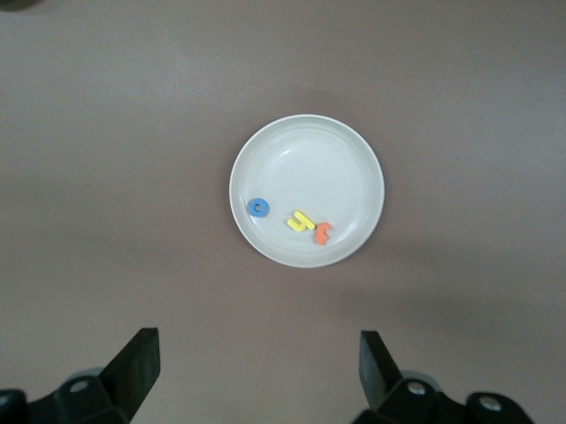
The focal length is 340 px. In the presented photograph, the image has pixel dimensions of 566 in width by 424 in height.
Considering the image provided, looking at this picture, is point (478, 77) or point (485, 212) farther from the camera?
point (485, 212)

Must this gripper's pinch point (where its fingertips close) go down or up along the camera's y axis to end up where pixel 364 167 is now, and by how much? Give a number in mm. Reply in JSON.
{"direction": "up", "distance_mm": 119}

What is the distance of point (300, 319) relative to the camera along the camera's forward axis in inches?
19.70

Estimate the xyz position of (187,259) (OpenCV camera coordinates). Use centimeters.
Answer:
(-14.2, 6.7, 49.6)

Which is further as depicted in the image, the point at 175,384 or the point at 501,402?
the point at 175,384

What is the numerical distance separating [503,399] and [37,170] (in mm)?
583

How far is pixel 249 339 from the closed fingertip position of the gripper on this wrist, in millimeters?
375

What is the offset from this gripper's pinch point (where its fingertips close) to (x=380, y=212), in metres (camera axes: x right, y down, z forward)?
(0.133, -0.061, 0.273)

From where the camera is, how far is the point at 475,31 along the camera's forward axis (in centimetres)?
41.3

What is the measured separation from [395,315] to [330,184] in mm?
213

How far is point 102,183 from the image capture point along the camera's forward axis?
0.48 meters

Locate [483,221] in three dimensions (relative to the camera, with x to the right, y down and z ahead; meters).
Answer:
(0.265, 0.011, 0.455)

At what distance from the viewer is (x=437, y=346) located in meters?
0.49

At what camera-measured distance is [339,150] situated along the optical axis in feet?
1.46

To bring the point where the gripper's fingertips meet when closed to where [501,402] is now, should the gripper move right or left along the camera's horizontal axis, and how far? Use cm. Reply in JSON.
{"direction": "right", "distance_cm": 7.1}

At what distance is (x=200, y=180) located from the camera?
47.3 cm

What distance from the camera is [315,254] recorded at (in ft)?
1.54

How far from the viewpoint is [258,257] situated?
48.8 cm

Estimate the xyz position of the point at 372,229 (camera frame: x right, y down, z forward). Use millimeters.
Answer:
(113, 20, 443)

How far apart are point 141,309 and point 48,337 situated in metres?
0.17

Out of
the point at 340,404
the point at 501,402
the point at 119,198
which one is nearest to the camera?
the point at 501,402

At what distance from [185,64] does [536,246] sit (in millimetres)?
526

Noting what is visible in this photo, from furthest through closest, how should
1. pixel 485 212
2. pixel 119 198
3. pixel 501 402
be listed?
pixel 119 198
pixel 485 212
pixel 501 402

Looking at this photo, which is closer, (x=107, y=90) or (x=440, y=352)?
(x=107, y=90)

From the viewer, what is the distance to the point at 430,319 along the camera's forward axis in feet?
1.59

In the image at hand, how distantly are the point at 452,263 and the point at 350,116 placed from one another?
0.24 meters

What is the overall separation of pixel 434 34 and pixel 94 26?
43.6cm
